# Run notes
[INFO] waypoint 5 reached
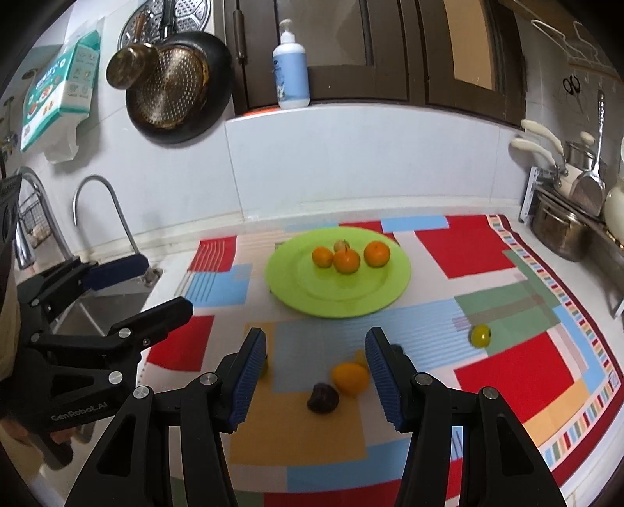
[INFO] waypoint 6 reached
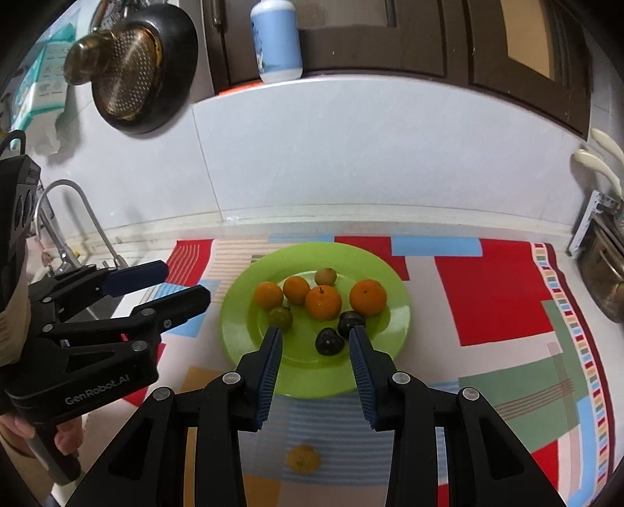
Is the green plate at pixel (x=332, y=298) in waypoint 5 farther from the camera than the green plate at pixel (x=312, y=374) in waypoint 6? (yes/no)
Yes.

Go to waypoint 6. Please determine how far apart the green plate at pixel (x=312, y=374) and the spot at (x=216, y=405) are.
About 16.7cm.

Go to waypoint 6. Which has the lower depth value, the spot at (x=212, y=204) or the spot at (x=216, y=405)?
The spot at (x=216, y=405).

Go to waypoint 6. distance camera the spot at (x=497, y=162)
About 25.6cm.

